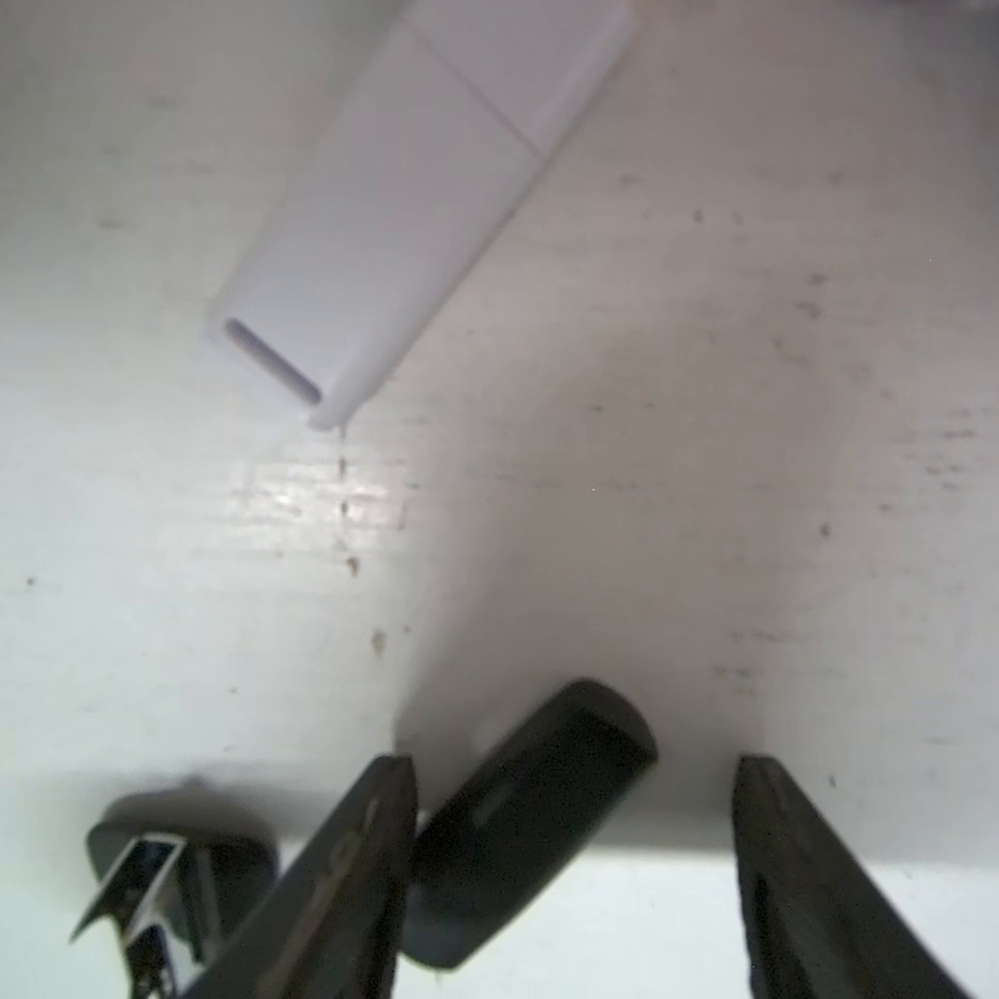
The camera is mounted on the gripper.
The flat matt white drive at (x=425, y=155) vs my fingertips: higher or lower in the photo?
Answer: In the photo, the flat matt white drive at (x=425, y=155) appears higher than the fingertips.
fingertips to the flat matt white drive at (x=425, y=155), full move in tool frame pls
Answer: Seen from the gripper's frame, the fingertips reach the flat matt white drive at (x=425, y=155) by moving 14 millimeters left, 83 millimeters up and 10 millimeters forward.
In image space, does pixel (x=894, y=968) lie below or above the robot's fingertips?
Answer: Pixel (x=894, y=968) appears below the robot's fingertips in the picture.
